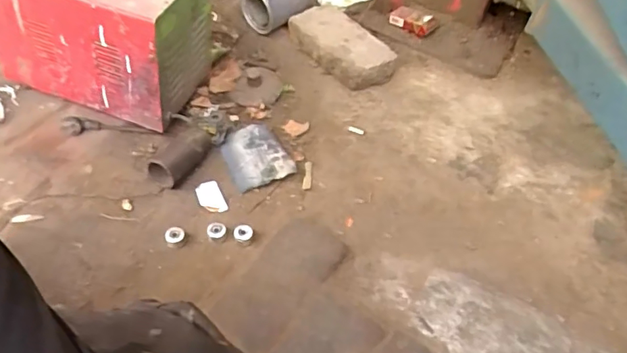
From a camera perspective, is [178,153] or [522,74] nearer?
[178,153]

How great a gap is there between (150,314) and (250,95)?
0.782 meters

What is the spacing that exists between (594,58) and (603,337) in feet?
1.399

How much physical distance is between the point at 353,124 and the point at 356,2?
37.2 cm

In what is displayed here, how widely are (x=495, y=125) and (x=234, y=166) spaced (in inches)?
19.97

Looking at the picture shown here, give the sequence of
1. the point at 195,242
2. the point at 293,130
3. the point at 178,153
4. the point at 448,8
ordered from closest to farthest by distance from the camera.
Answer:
1. the point at 195,242
2. the point at 178,153
3. the point at 293,130
4. the point at 448,8

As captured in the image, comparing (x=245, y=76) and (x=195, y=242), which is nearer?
(x=195, y=242)

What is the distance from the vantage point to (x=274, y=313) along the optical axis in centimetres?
78.0

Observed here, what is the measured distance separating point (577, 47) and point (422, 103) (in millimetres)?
301

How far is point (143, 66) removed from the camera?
87.6 cm

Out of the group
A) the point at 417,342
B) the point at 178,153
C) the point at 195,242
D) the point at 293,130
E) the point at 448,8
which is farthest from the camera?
the point at 448,8

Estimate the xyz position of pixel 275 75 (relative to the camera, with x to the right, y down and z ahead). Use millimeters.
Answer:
(-82, -216, 1117)

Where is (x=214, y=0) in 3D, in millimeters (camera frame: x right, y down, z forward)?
(-236, -417, 1236)

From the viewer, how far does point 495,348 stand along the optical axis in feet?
2.491

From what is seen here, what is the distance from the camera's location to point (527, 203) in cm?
95.3

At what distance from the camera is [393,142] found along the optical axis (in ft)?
3.302

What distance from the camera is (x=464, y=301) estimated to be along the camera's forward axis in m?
0.793

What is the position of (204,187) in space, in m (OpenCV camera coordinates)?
(-0.195, 0.019, 0.934)

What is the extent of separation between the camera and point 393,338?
77.5 cm

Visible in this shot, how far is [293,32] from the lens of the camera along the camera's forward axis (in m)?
1.150

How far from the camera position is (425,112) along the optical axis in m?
1.040

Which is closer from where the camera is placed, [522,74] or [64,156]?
[64,156]

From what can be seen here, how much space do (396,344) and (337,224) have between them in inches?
9.14
